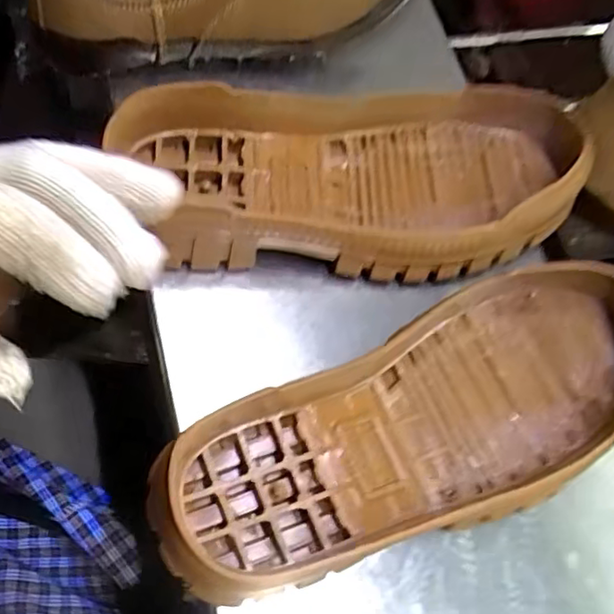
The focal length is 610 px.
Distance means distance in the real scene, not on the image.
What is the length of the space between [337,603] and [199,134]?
0.269 meters

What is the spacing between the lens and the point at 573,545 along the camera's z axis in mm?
329

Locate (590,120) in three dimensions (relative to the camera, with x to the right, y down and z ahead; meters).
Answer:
(0.161, -0.105, 0.444)

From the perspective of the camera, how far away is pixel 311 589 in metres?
0.287

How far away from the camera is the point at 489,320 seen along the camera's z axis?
373mm

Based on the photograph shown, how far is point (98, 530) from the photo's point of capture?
361mm

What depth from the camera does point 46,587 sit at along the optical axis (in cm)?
35.2

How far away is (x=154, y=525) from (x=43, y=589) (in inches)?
6.01

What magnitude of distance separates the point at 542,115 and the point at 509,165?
0.033 meters

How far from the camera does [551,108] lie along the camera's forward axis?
0.429m

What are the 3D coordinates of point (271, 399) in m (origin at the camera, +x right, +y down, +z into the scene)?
(-0.020, 0.046, 0.286)

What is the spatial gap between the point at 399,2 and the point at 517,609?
1.220 feet

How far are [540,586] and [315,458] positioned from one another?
0.128 meters

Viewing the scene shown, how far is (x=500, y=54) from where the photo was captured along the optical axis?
0.574m

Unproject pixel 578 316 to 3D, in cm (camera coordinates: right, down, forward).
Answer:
(14.3, 1.3, 38.6)

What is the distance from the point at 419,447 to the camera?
12.63 inches

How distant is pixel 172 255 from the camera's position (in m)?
0.335

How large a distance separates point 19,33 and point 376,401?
0.610m
